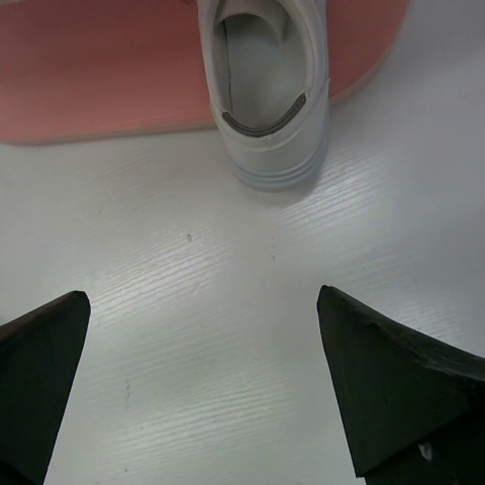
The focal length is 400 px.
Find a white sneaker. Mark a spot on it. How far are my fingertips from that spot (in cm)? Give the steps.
Where the fingertips would meet: at (202, 297), depth ~ 14.9 cm
White sneaker: at (265, 45), depth ~ 24.5 cm
Ahead = object depth - fingertip depth = 24.5 - 14.9 = 9.6 cm
Right of the fingertips ~ 3.5 cm
Down from the fingertips ~ -14.2 cm
Distance = sqrt(ahead**2 + right**2 + down**2) = sqrt(9.6**2 + 3.5**2 + (-14.2)**2) = 17.5 cm
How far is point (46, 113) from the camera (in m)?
0.318
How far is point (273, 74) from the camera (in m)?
0.241
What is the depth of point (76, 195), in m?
0.340
